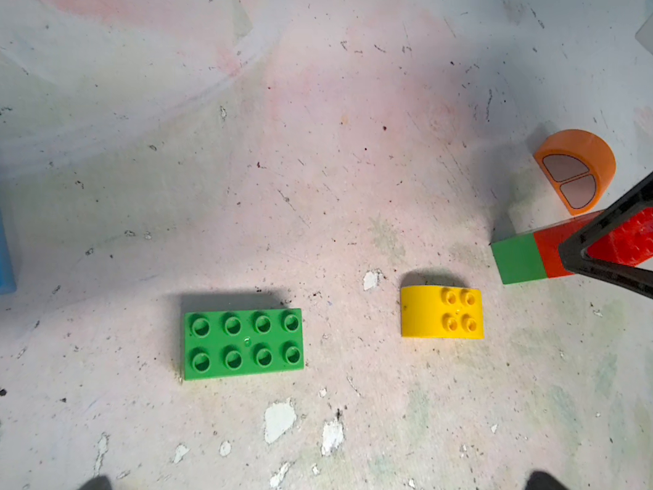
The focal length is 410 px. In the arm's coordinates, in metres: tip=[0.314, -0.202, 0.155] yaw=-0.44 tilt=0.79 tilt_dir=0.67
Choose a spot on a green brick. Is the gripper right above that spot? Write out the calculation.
Green brick: at (235, 343)
Where the gripper would land: (208, 402)
Error right in the picture ≈ 0.009 m
Error up in the picture ≈ 0.028 m
Picture right, in the arm's axes = (cos(yaw), sin(yaw)) = (cos(-0.44), sin(-0.44)) = (0.905, -0.426)
Picture up, in the arm's axes = (-sin(yaw), cos(yaw)) = (0.426, 0.905)
Move = error right × picture right + error up × picture up = 0.009 × (0.905, -0.426) + 0.028 × (0.426, 0.905) = (0.020, 0.022) m
Target = tip + move = (0.314, -0.202) + (0.020, 0.022) = (0.334, -0.180) m
Distance to move = √(0.020² + 0.022²) = 0.030 m
Lined up (within 0.02 m)? 0.030 ≥ 0.02, so no
